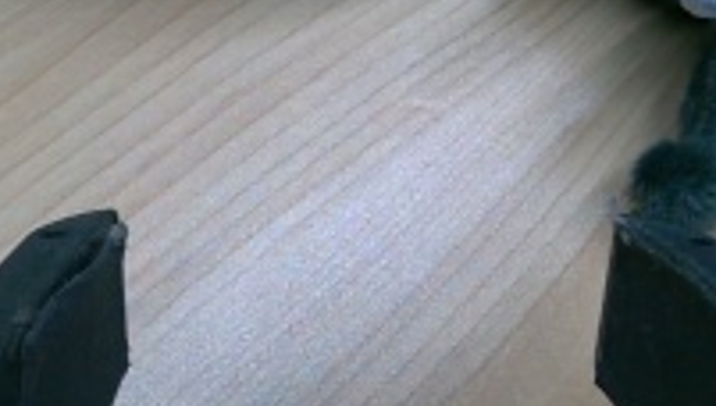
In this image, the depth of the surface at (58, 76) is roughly 16 cm.
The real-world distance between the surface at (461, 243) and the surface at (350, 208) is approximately 2 cm.
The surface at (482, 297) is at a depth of 14 cm.
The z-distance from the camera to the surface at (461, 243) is 14 cm.
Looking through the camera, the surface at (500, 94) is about 16 cm away.
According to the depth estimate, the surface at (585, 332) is 13 cm from the camera.
